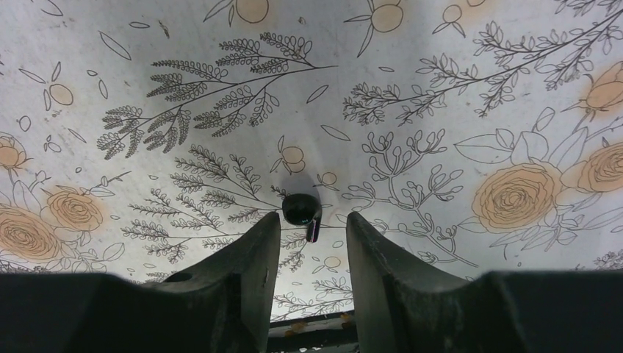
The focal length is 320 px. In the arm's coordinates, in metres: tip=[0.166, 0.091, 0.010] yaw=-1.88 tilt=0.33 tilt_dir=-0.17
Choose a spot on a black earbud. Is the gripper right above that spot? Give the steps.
Black earbud: pixel (301, 207)
Where the gripper would land: (313, 214)
Error right in the picture ≈ -0.005 m
Error up in the picture ≈ 0.004 m
Picture right, in the arm's axes = (cos(yaw), sin(yaw)) = (cos(-1.88), sin(-1.88)) = (-0.304, -0.953)
Picture up, in the arm's axes = (-sin(yaw), cos(yaw)) = (0.953, -0.304)
Move = error right × picture right + error up × picture up = -0.005 × (-0.304, -0.953) + 0.004 × (0.953, -0.304) = (0.005, 0.004) m
Target = tip + move = (0.166, 0.091) + (0.005, 0.004) = (0.171, 0.095) m
Length of the move = √(0.005² + 0.004²) = 0.006 m
Lined up (within 0.02 m)? 0.006 < 0.02, so yes
